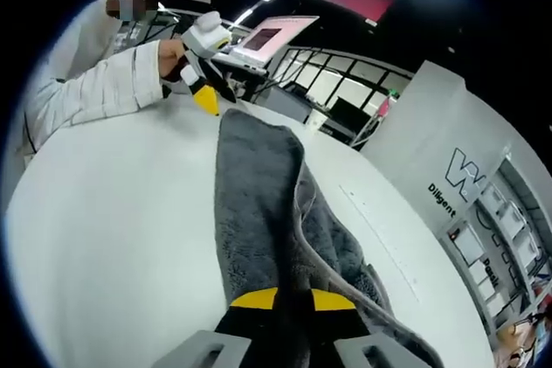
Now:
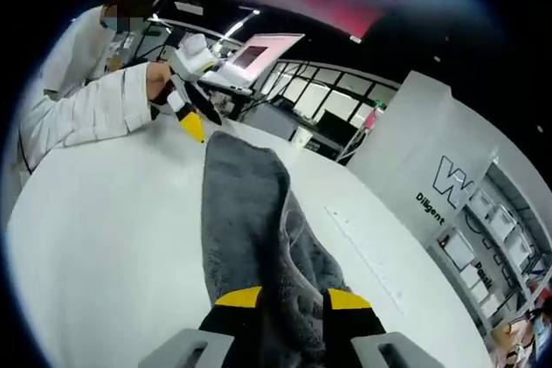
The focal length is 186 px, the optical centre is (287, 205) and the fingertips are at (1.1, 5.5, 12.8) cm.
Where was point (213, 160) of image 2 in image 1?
[228, 134]
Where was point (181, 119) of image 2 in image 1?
[194, 93]
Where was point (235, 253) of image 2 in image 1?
[250, 224]
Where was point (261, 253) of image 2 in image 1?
[275, 227]
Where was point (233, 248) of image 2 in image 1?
[248, 219]
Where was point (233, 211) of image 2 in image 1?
[248, 182]
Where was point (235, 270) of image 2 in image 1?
[250, 241]
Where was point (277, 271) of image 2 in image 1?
[288, 247]
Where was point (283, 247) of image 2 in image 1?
[295, 221]
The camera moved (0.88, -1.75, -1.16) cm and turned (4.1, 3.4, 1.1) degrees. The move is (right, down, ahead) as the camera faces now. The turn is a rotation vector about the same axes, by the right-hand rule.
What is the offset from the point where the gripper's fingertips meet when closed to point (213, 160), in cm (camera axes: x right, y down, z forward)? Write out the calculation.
Same point in image 1: (228, 134)
Lens distortion: too large to triangulate
Estimated depth ≈ 30.1 cm
Right of the camera ≈ -13.0 cm
Down from the camera ≈ -8.0 cm
Offset = (right, down, depth) − fingertips = (-13.0, -8.0, 30.1) − (1.1, 5.5, 12.8) = (-14.1, -13.5, 17.3) cm
Between the fingers? no
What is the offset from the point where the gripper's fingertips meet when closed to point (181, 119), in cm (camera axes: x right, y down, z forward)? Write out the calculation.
Same point in image 1: (194, 93)
Lens distortion: too large to triangulate
Estimated depth ≈ 22.2 cm
Right of the camera ≈ -15.9 cm
Down from the camera ≈ -12.9 cm
Offset = (right, down, depth) − fingertips = (-15.9, -12.9, 22.2) − (1.1, 5.5, 12.8) = (-17.0, -18.4, 9.4) cm
Between the fingers? no
